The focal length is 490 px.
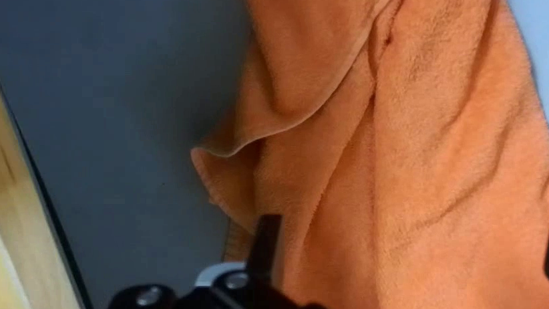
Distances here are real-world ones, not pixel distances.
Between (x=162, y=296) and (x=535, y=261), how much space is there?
0.298 metres

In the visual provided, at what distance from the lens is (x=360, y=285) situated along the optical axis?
0.337 meters

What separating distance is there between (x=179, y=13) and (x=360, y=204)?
0.194 m

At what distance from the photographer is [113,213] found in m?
0.437

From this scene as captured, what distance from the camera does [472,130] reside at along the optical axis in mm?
326

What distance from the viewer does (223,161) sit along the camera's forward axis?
14.87 inches

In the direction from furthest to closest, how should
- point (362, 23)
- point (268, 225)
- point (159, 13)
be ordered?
1. point (159, 13)
2. point (362, 23)
3. point (268, 225)

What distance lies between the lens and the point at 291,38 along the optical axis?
1.067 ft

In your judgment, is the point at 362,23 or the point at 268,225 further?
the point at 362,23

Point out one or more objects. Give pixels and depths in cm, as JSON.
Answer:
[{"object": "orange towel", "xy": [444, 137], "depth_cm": 32.9}]

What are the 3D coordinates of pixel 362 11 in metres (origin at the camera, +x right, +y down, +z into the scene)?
(0.056, -0.090, 0.310)

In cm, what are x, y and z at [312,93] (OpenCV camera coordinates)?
(2.5, -4.0, 32.4)

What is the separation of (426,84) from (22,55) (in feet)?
1.013

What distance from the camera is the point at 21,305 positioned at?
175 millimetres

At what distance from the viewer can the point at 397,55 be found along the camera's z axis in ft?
1.036

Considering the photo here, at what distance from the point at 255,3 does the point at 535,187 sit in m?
0.229

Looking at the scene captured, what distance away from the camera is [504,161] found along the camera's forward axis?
0.329 metres

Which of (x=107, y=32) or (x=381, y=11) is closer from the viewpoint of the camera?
(x=381, y=11)
